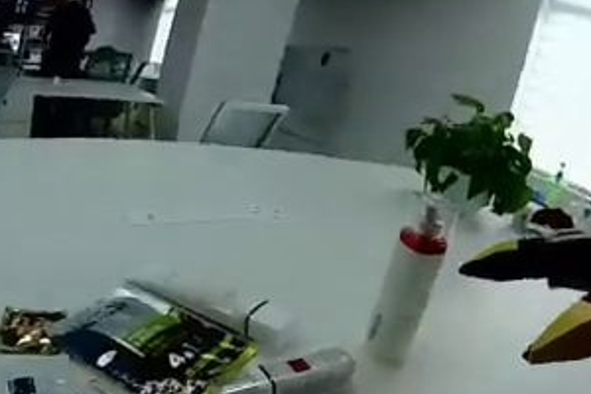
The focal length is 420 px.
Quick one: depth of the white bottle at pixel (x=406, y=290)? A rough figure will do.
38 cm.
Across, is the white bottle at pixel (x=406, y=290) bigger than 2 cm? Write 1 for yes and 0 for no.
1
Any idea how far the potted plant at pixel (x=475, y=156) is from the green-black sachet pack at pixel (x=160, y=349)? A rough figure will do.
92 cm.
Using depth, how far is the white table at pixel (x=2, y=211) from the white tube at pixel (x=209, y=310)? A rough figure will do.
39 cm.
